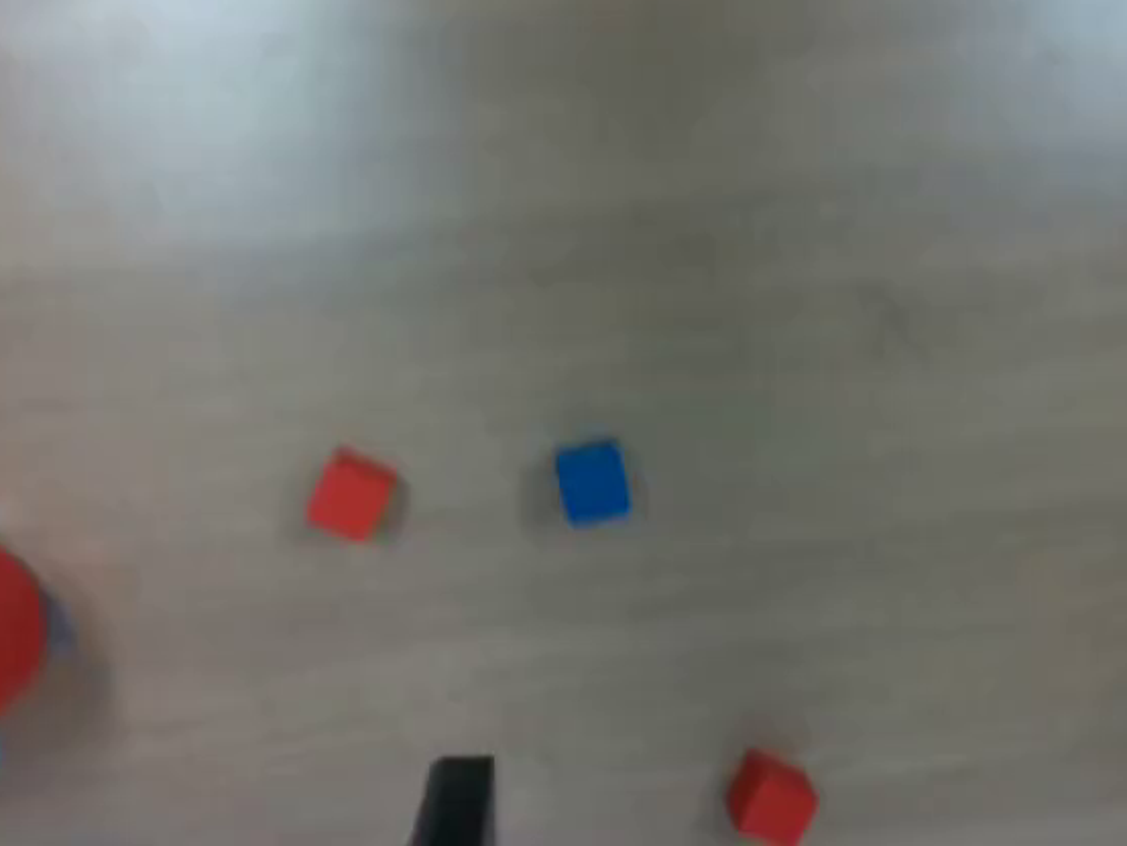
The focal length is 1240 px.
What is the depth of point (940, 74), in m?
0.48
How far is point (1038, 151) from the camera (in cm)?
48.7
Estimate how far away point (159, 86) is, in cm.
46.6
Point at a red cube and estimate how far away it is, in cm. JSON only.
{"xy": [354, 491], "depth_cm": 46.4}
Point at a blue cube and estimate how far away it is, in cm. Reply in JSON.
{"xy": [588, 470], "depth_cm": 46.8}
